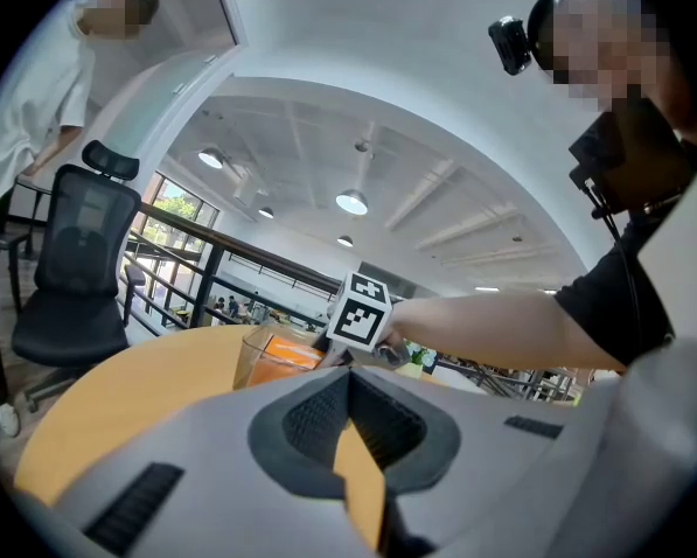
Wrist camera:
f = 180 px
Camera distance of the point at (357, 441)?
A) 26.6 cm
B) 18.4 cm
B
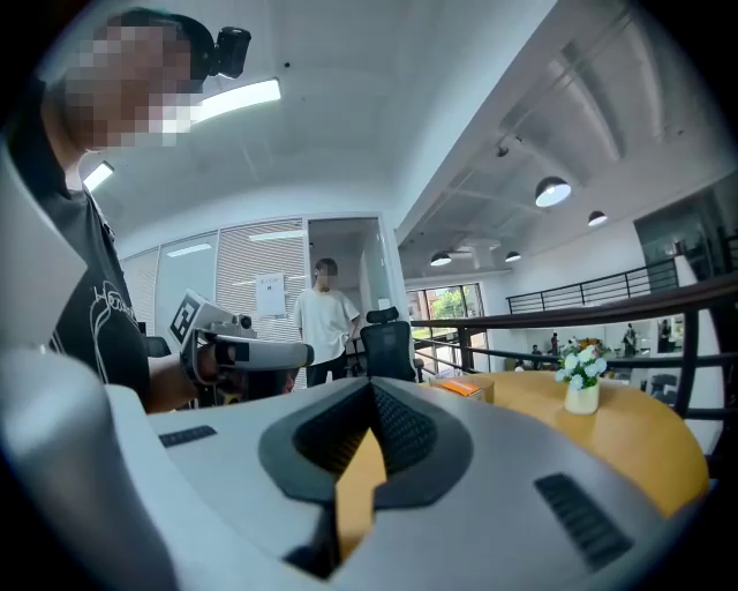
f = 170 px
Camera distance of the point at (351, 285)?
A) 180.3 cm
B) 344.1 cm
B
